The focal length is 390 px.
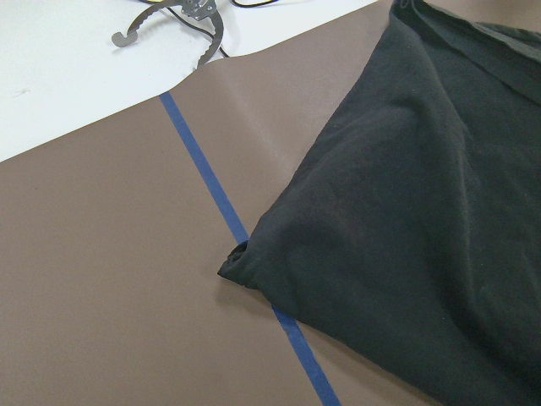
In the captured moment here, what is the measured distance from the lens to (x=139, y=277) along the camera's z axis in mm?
287

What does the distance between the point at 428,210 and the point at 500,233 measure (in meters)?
0.05

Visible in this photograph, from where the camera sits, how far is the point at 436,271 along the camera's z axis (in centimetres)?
27.3

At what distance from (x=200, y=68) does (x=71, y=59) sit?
26.8 cm

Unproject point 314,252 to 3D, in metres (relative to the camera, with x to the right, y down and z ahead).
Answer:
(0.031, 0.034, 0.280)

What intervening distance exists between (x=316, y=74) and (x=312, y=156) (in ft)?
0.30

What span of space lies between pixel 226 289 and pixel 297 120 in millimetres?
157

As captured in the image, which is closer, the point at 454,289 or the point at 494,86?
the point at 454,289

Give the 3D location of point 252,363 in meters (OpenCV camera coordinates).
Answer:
(-0.012, 0.104, 0.259)

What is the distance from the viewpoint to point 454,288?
0.877 ft

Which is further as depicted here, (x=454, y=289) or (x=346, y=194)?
(x=346, y=194)

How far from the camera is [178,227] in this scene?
11.92 inches

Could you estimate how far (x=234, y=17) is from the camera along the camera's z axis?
0.55m

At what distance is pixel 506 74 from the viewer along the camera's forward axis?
0.34 metres

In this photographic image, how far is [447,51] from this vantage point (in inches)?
14.36

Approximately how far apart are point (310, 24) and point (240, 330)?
0.44 m

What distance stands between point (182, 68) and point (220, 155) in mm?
240

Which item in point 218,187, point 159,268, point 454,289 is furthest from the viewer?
point 218,187

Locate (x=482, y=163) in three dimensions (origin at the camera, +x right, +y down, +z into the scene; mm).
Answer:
(163, -32, 302)

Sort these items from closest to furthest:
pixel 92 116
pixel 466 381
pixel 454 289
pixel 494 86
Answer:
pixel 466 381, pixel 454 289, pixel 494 86, pixel 92 116

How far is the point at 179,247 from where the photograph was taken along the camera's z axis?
0.971 ft

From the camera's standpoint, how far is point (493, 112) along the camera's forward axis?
325 mm

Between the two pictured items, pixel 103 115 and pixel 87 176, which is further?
pixel 103 115
